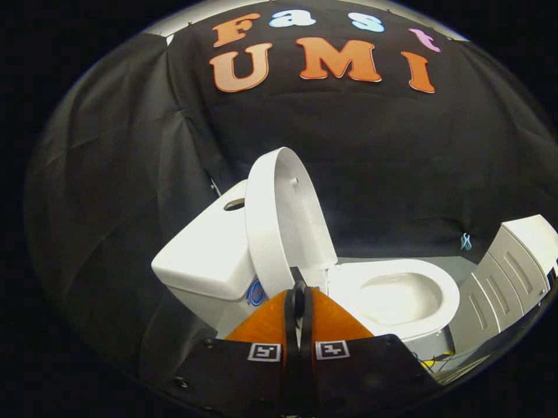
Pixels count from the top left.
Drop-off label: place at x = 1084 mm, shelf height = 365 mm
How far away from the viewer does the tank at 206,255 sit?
About 0.199 meters.
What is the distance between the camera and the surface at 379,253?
About 1.162 meters.
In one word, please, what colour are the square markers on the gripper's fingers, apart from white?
Black
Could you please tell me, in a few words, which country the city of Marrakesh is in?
It is in Morocco.
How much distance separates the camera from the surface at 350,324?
About 0.082 meters.
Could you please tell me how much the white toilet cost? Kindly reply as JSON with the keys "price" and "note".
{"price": null, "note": "The price can't be told from the photo."}
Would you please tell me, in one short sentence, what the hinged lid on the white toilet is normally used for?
It is normally used to cover the toilet bowl when it is not in use.
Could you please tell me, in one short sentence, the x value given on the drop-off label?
The x value on the drop-off label is 1084 mm.
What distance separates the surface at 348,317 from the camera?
About 0.090 meters.
